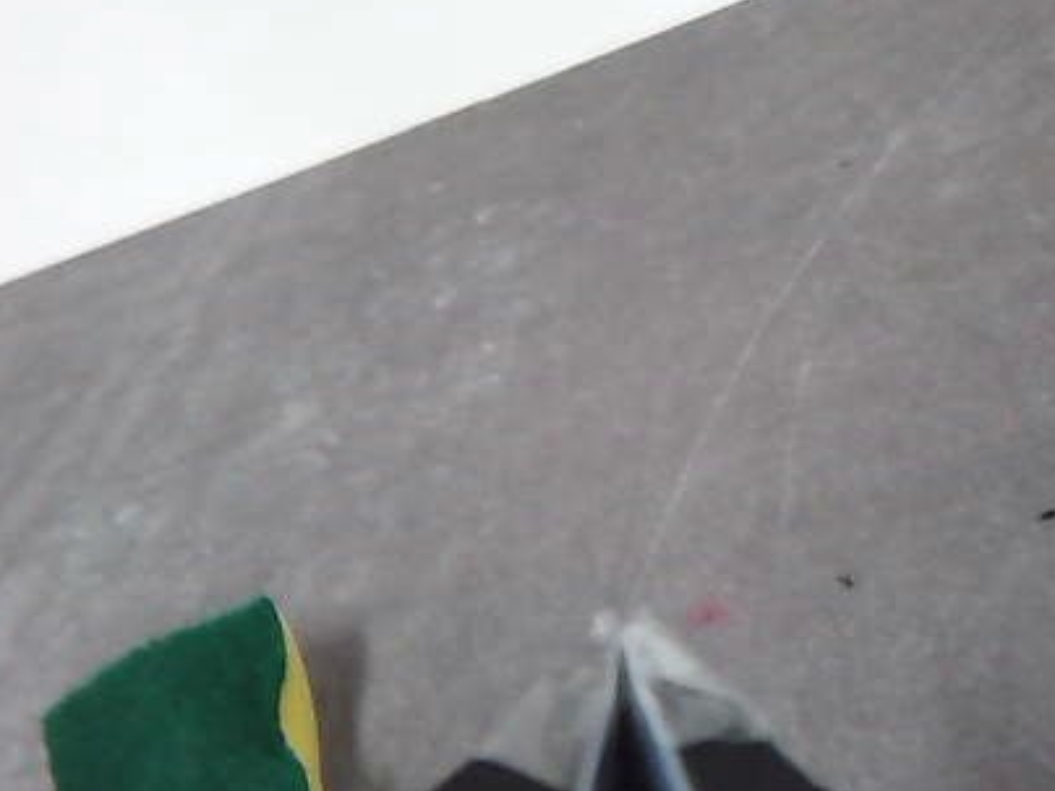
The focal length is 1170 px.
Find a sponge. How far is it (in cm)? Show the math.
Location: (189, 747)
Endpoints: (55, 786), (318, 730)
Span in pixels = √((318 - 55)² + (786 - 730)²) = 269 px
True span ≈ 6.5 cm
Distance from the camera = focal length · true span / span in pixels = 1170 · 6.5 / 269 = 28.3 cm
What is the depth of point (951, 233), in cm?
41.4
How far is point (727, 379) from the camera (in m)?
0.391
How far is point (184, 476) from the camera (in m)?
0.471
